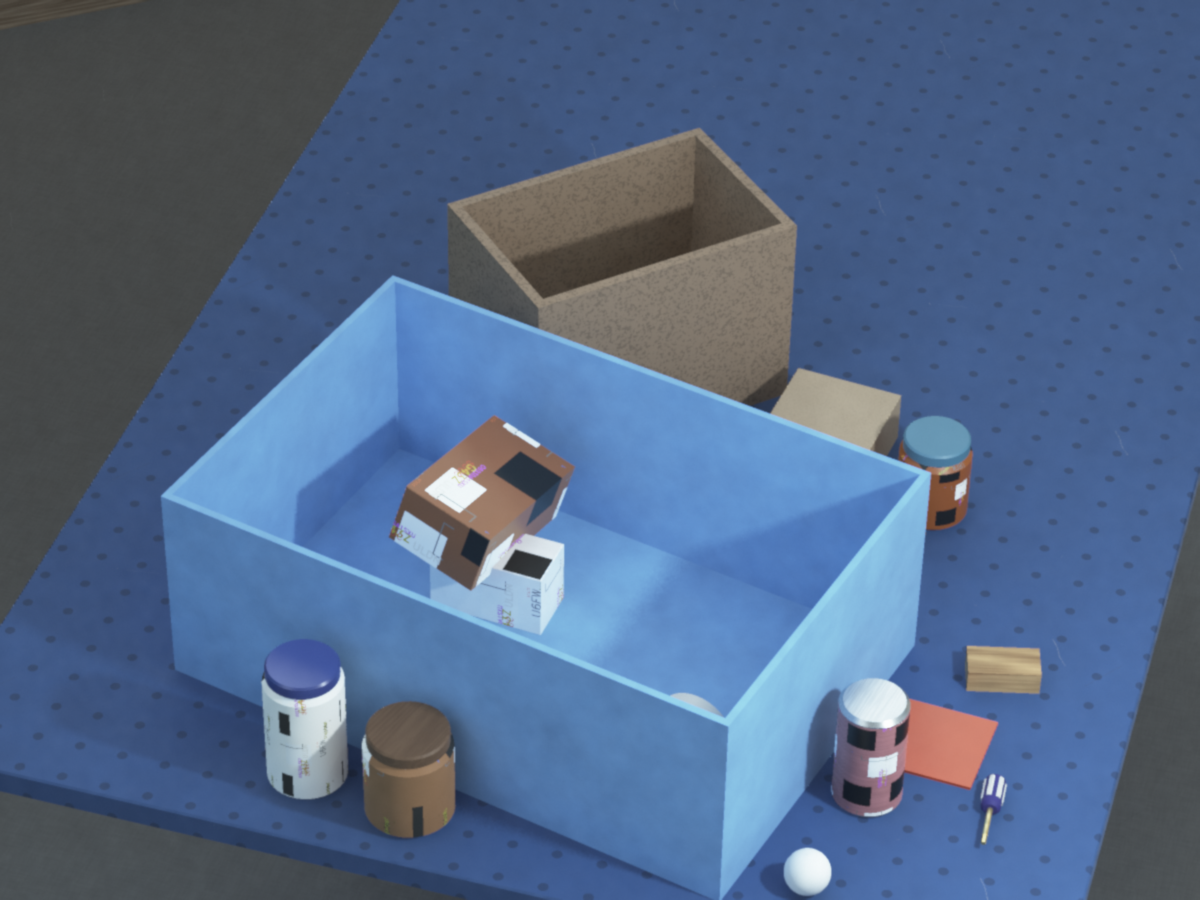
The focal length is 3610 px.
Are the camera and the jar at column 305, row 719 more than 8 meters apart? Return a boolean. False
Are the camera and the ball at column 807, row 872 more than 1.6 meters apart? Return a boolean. True
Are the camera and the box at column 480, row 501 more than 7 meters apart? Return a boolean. False
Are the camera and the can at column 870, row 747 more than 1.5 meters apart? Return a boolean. True
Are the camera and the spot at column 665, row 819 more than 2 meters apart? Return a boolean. True
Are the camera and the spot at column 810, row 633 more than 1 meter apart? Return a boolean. True
